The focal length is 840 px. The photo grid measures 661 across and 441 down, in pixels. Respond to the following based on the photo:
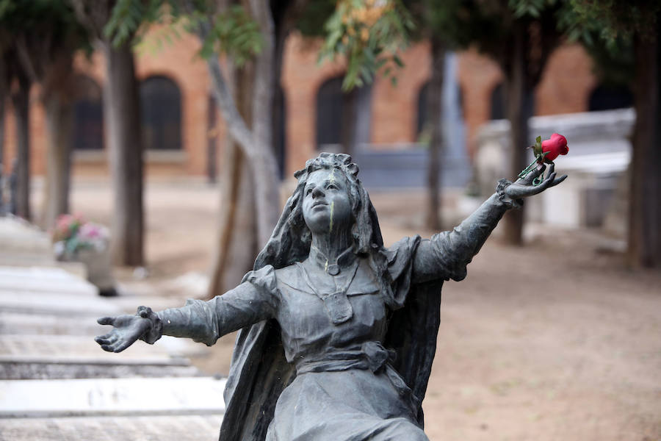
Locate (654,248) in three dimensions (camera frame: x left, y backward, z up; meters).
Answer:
(-4.78, -12.44, -0.42)

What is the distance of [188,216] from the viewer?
20375 mm

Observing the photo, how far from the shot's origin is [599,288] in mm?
11531

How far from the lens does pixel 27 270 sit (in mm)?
10055

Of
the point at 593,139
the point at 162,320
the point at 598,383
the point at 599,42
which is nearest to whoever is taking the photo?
the point at 162,320

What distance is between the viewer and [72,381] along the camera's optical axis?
221 inches

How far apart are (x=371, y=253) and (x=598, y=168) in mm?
14941

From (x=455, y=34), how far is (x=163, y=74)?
720 inches

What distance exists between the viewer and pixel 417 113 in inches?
1243

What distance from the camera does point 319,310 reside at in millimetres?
3494

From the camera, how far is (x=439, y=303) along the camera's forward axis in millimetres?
3836

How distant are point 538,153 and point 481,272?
950 cm

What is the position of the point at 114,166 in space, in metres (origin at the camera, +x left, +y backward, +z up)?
(3.63, -14.16, 0.91)

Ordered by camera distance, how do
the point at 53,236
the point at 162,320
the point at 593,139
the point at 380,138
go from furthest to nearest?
the point at 380,138
the point at 593,139
the point at 53,236
the point at 162,320

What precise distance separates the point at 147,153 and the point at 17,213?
42.5 ft

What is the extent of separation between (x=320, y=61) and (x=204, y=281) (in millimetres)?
5634

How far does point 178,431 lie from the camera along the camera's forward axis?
4.75 meters

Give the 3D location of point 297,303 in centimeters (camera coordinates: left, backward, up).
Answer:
(14, -353, -35)

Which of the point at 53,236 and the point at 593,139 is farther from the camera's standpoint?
the point at 593,139

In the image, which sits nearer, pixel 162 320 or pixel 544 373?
pixel 162 320

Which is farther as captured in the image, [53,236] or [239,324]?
[53,236]

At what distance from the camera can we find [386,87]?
31000mm

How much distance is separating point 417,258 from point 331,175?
0.52 meters
